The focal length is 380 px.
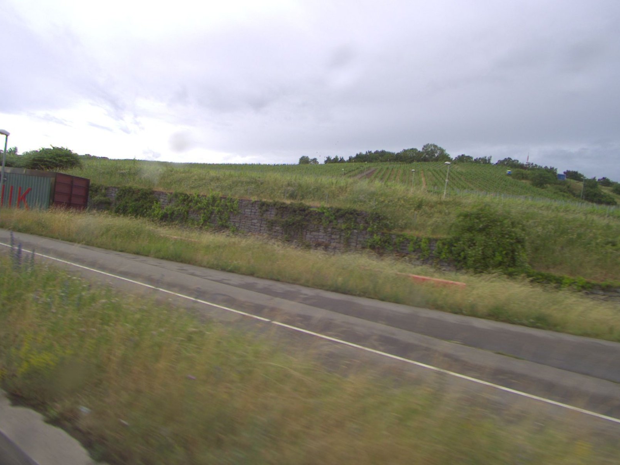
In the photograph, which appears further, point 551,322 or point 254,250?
point 254,250

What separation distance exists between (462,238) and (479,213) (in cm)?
137

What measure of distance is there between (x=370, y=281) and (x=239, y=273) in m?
4.23

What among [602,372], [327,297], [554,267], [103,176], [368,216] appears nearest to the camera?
[602,372]

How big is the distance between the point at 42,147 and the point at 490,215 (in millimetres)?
38168

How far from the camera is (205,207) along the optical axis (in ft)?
80.1

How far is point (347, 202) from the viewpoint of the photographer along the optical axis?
927 inches

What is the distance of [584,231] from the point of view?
1994cm

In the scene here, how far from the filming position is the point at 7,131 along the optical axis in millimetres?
16611

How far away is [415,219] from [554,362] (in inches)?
558

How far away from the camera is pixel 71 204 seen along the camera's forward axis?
2519cm

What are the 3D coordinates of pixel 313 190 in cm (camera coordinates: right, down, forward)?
(21, -261, 2495)

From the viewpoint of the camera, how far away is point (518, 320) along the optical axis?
10657mm

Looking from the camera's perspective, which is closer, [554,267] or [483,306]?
[483,306]

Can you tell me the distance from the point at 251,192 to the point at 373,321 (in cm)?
1929

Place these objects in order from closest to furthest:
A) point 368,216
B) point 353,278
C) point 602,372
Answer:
1. point 602,372
2. point 353,278
3. point 368,216

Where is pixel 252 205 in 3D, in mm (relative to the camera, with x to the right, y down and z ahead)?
(-3614, -1624, 23699)

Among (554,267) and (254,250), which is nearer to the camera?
(254,250)

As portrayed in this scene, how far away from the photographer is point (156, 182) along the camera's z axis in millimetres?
29069

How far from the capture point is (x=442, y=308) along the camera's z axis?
36.8 feet

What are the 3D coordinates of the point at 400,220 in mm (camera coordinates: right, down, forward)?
(5006, -633, 21638)

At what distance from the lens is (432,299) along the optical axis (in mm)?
11405

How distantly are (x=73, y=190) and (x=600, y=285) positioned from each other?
29.4 m
